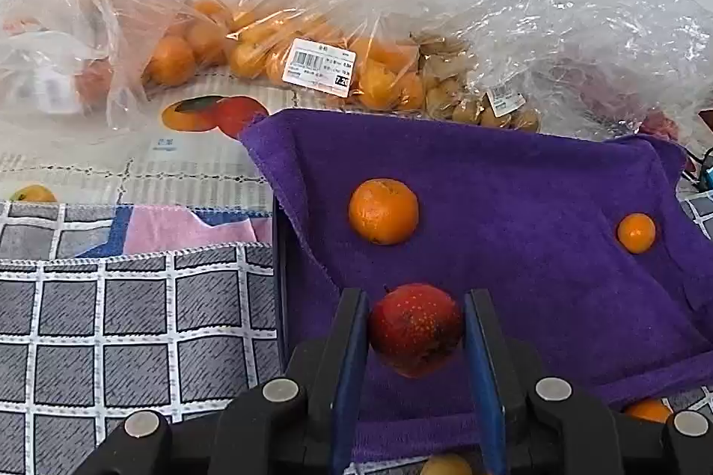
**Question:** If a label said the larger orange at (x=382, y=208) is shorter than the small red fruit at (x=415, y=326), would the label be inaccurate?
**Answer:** yes

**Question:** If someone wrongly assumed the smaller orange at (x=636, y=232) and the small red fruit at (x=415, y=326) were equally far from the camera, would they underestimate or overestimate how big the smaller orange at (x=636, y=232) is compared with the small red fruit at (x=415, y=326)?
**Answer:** underestimate

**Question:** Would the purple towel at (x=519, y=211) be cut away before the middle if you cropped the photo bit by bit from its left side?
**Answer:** no

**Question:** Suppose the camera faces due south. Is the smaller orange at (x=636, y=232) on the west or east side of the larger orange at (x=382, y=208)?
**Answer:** west

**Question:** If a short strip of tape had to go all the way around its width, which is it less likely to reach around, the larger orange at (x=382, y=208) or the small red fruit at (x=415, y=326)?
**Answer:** the larger orange

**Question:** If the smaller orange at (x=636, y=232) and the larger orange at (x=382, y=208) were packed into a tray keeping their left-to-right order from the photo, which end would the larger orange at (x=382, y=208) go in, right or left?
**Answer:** left

